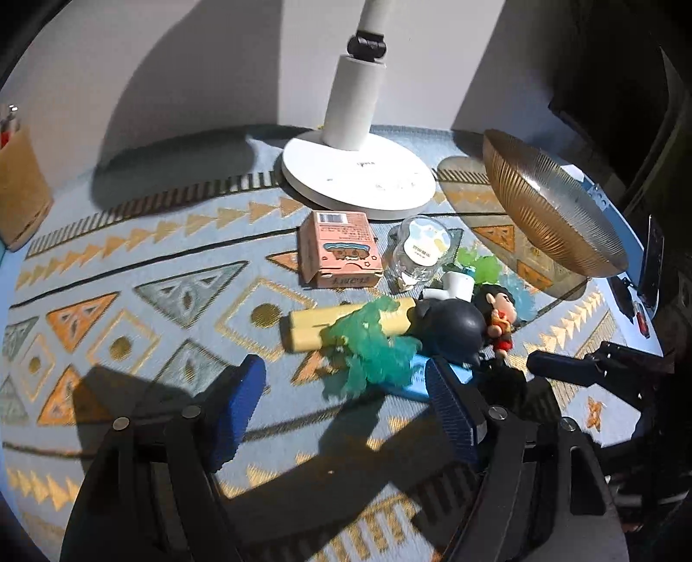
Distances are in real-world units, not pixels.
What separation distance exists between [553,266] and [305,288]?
29.2cm

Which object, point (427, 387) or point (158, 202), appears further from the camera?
point (158, 202)

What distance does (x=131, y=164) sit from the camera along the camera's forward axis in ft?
0.676

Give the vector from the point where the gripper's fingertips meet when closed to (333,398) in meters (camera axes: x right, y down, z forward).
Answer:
(-0.005, 0.023, 0.002)

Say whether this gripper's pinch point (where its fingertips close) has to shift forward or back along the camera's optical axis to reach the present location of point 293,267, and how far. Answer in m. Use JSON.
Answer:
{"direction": "forward", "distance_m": 0.045}

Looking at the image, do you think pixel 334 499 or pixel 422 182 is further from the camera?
pixel 422 182

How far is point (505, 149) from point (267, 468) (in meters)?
0.464

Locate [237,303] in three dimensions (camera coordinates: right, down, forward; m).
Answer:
(-0.064, 0.009, 0.152)

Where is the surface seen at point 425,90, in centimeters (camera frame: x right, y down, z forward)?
(11.4, -27.2, 27.6)

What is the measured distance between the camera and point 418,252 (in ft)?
0.603

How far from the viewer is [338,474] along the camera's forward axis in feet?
0.359

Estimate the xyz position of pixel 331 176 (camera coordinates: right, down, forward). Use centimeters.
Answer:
(-1.0, -9.7, 21.6)

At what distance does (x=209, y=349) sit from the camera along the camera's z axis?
0.133 m

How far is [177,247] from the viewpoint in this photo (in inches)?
6.53

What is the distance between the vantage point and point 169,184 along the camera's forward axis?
7.92 inches

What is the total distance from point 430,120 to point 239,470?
44.7 centimetres

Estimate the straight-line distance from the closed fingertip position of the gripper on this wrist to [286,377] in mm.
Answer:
33

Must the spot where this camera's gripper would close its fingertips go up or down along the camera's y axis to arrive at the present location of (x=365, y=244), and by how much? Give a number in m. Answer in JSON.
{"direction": "up", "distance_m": 0.063}

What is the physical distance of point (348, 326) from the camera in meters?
0.132

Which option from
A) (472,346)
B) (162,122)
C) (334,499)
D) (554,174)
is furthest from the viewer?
(554,174)

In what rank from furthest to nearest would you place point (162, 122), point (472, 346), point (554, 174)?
1. point (554, 174)
2. point (162, 122)
3. point (472, 346)

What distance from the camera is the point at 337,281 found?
6.44 inches

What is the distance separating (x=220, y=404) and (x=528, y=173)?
502 millimetres

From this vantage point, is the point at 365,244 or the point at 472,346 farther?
the point at 365,244

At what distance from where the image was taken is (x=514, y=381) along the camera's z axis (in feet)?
0.414

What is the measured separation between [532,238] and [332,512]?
303 millimetres

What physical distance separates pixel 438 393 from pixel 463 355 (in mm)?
51
